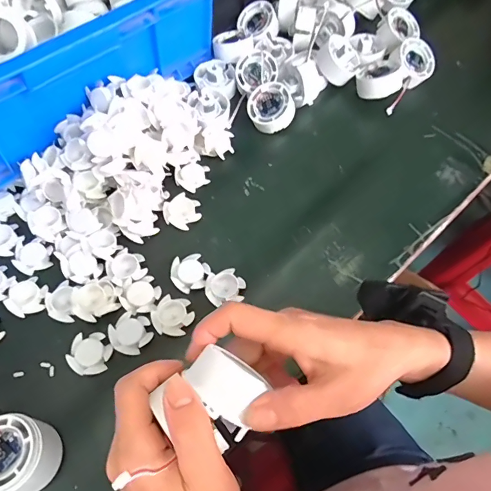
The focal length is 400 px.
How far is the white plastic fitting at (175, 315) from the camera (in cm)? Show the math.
Edge pixels: (150, 315), (194, 315)
Real size ≈ 4.4 cm
Size in pixels = 194 - 150 = 44 px
Depth = focal length * real size / size in pixels = 400 * 4.4 / 44 = 40.0 cm
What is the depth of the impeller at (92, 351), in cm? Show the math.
Edge pixels: (65, 355), (111, 355)
Real size ≈ 4.5 cm
Size in pixels = 111 - 65 = 46 px
Depth = focal length * real size / size in pixels = 400 * 4.5 / 46 = 39.1 cm
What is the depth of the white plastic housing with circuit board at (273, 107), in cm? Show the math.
Edge pixels: (271, 81), (271, 134)
Real size ≈ 6.5 cm
Size in pixels = 134 - 81 = 53 px
Depth = focal length * real size / size in pixels = 400 * 6.5 / 53 = 49.1 cm
